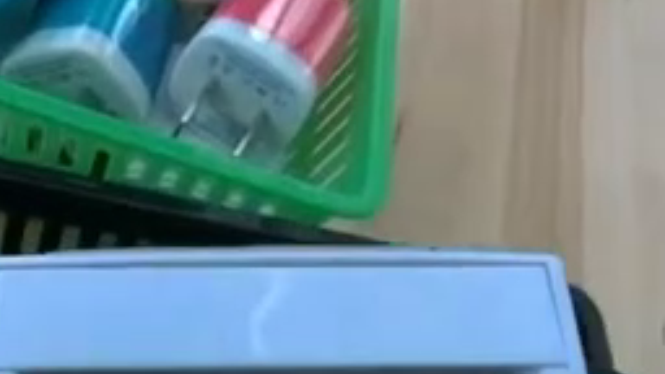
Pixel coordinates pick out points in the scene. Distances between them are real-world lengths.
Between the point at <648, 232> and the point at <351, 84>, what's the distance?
0.133 m
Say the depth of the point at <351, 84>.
0.196 m
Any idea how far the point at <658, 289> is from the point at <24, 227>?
0.196 m
